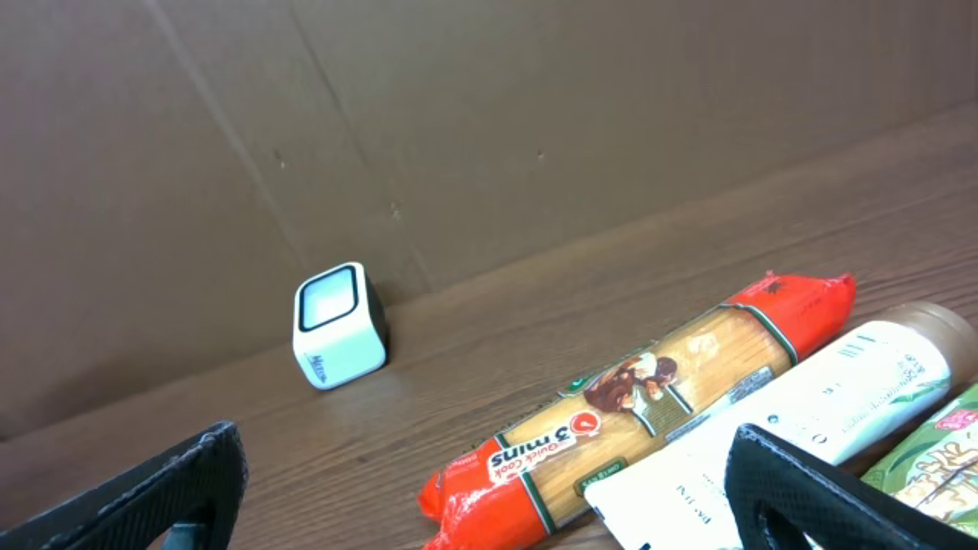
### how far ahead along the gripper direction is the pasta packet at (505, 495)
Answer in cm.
12.9 cm

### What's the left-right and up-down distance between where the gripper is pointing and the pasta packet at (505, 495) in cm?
Right 1.1 cm and down 15.8 cm

